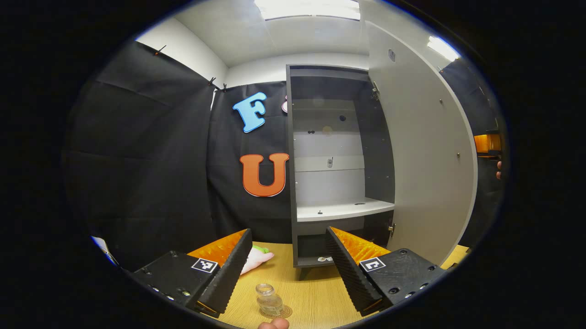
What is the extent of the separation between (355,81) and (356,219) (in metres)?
0.70

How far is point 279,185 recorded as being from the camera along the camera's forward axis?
0.81 metres

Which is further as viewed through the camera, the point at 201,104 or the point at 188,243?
the point at 201,104

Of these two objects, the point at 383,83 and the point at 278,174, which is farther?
the point at 278,174

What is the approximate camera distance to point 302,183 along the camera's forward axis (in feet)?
2.17

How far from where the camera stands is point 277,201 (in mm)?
797

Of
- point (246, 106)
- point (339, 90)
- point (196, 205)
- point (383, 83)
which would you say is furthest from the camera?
point (246, 106)

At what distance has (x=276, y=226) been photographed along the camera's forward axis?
0.79 m

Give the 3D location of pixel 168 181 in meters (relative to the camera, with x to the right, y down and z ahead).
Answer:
(-0.665, 0.104, 0.584)

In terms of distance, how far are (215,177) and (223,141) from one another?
0.872 feet

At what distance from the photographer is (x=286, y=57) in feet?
4.66

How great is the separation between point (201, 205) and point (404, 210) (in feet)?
3.27

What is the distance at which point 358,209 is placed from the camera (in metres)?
0.40

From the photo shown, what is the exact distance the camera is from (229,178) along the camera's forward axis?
847mm

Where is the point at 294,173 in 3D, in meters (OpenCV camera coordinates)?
(0.007, 0.027, 0.386)

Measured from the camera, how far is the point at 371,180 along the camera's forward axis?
59.0 cm

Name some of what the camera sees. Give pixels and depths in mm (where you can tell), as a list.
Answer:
- table [311, 292]
- dark cabinet [338, 151]: 671 mm
- grey door [425, 155]
- round coaster [284, 312]
- small clear glass bottle [269, 299]

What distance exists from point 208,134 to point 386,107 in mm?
1012
